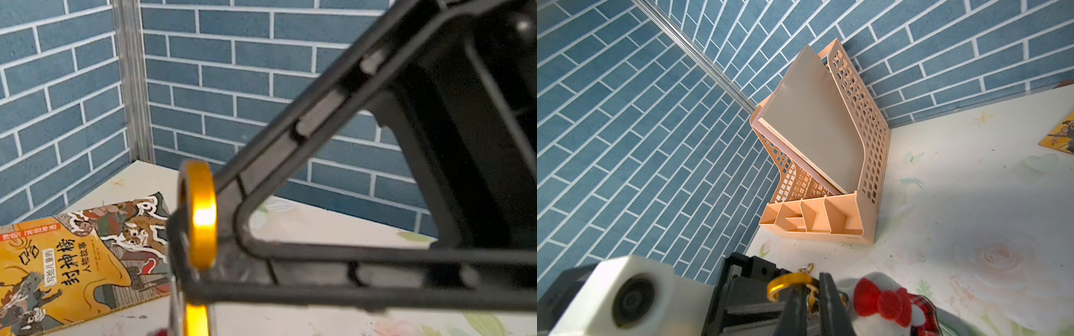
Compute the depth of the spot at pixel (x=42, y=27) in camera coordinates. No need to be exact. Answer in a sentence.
From where the picture was taken, the spot at pixel (x=42, y=27) is about 543 mm away.

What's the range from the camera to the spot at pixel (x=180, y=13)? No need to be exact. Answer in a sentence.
The depth of the spot at pixel (x=180, y=13) is 644 mm.

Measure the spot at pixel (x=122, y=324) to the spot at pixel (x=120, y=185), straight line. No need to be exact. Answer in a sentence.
The actual distance between the spot at pixel (x=122, y=324) and the spot at pixel (x=120, y=185) is close to 285 mm.

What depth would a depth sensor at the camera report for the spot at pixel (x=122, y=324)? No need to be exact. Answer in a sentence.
Judging by eye, the spot at pixel (x=122, y=324) is 436 mm from the camera.

